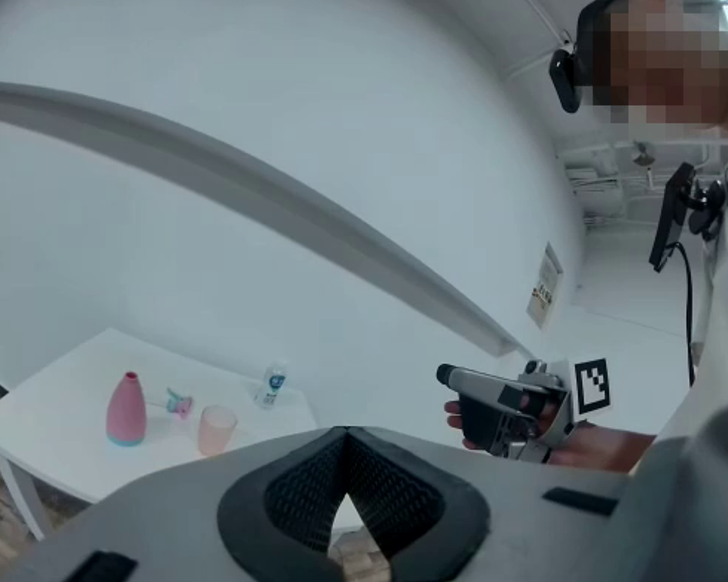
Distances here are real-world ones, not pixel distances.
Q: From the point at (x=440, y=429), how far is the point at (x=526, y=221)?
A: It comes to 1529 mm.
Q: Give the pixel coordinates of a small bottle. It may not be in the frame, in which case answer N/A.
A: (x=274, y=383)
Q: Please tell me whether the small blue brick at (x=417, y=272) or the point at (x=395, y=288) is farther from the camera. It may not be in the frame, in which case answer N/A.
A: N/A
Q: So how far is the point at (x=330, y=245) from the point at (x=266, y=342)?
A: Best guess: 477 mm.
